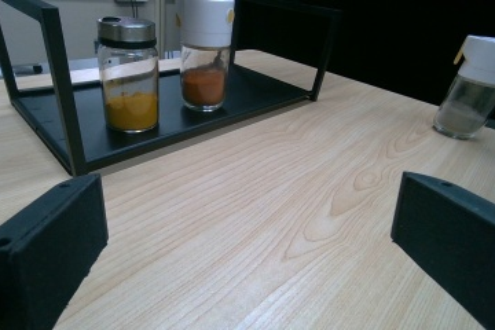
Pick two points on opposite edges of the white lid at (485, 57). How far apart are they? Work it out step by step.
True size ~ 6.0 cm
Edge pixels: (483, 81), (487, 37)
Apparent size = sqrt((487 - 483)**2 + (81 - 37)**2) = 44 px
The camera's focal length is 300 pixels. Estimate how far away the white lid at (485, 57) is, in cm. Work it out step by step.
Depth = focal length * true size / apparent size = 300 * 6.0 / 44 = 40.9 cm
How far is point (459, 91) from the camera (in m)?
0.46
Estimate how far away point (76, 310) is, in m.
0.18
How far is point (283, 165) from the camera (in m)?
0.36
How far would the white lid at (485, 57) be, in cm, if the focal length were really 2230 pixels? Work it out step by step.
Depth = focal length * true size / apparent size = 2230 * 6.0 / 44 = 304.1 cm
